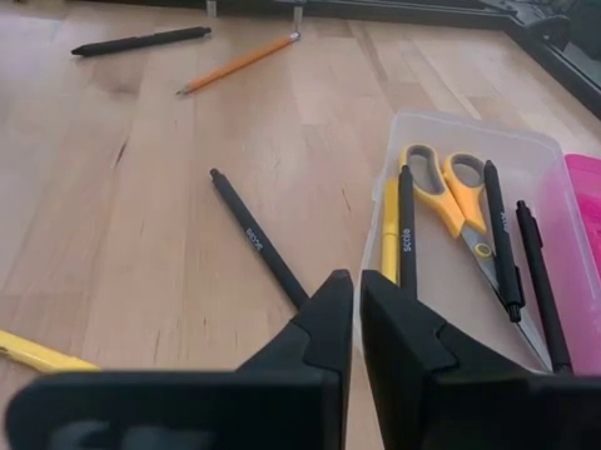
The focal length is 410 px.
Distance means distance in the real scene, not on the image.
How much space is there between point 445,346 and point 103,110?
1.171 feet

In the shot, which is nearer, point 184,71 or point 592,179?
point 592,179

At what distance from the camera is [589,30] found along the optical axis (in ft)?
9.299

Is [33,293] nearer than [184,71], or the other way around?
[33,293]

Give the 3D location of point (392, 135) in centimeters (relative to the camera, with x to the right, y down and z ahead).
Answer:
(7.6, -7.3, 32.7)

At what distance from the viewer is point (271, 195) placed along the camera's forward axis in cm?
29.5

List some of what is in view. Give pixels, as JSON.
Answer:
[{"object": "clear half already held scissors", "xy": [452, 188]}]

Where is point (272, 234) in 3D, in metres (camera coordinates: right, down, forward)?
(-0.018, 0.006, 0.270)

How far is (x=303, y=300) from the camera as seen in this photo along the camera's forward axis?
23.2 centimetres

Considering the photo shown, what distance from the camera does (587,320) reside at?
0.214 m

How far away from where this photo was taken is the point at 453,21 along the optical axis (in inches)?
22.01

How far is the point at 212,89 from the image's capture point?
0.384 m

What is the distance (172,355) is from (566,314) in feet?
0.739

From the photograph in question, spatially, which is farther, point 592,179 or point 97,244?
point 592,179

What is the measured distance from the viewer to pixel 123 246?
0.825 ft

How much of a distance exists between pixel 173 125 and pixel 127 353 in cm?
19.9

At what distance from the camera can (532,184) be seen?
12.50 inches

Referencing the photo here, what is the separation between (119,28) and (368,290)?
1.561 feet
